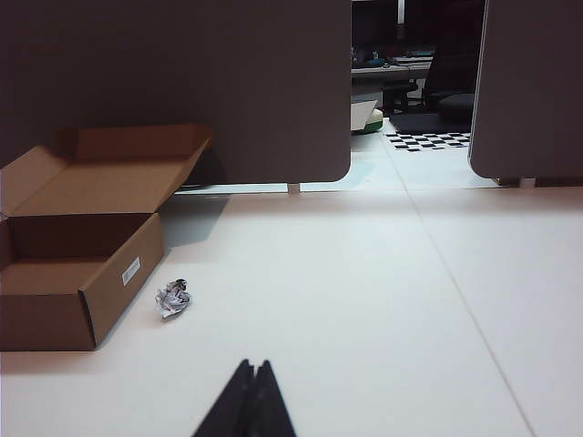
Not the pixel distance, the real one: how far is the box seen at x=83, y=264 from pixel x=180, y=340 (mm)? Number only.
Answer: 224
Distance of pixel x=151, y=114 from the lens (mm)? Number only.
Answer: 701
How much distance separates the camera from pixel x=27, y=357 (mm)? Number only.
Answer: 375
